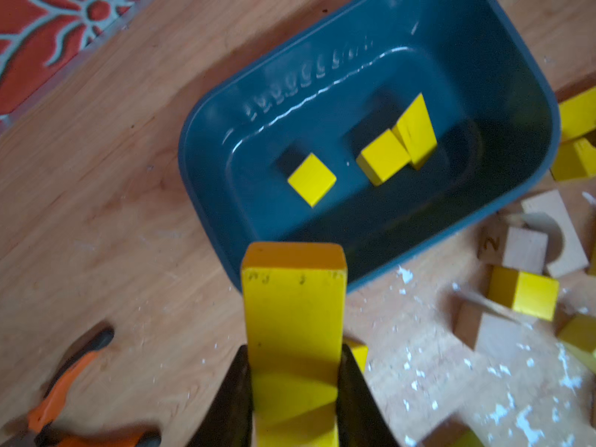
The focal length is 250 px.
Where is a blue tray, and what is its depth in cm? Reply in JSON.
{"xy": [511, 74], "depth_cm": 18.1}
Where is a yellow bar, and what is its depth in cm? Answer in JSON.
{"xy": [294, 305], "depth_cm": 6.9}
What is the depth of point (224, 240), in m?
0.18
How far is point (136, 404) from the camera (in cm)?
24.3
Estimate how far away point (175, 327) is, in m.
0.24
